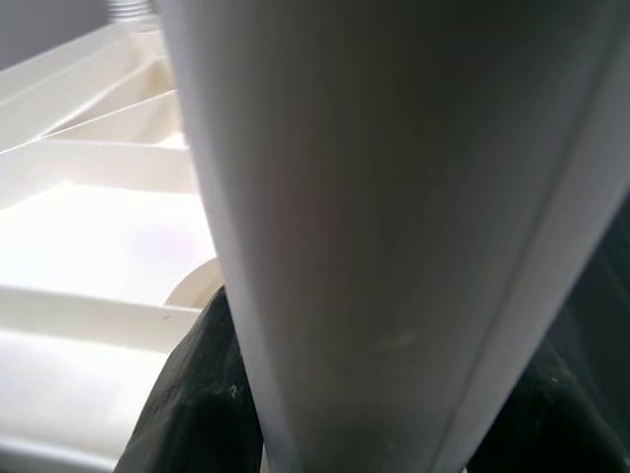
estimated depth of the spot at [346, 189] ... 2 inches
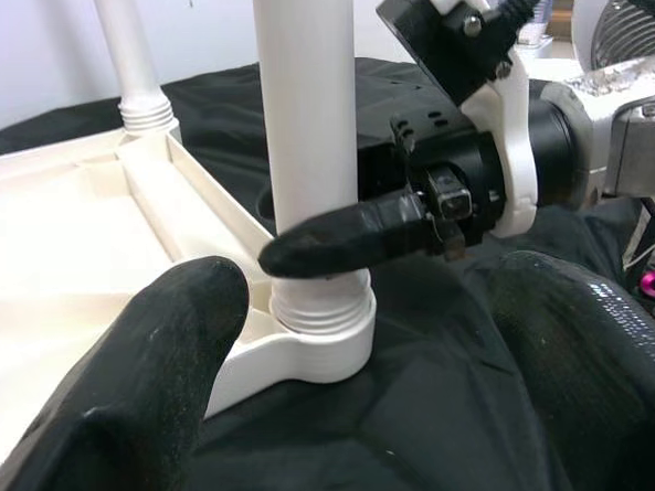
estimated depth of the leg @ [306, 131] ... 7 inches
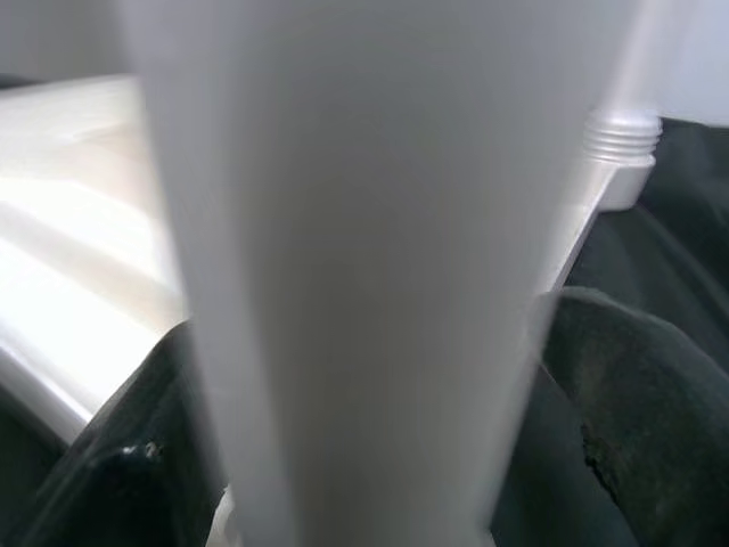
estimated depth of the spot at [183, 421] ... 3 inches
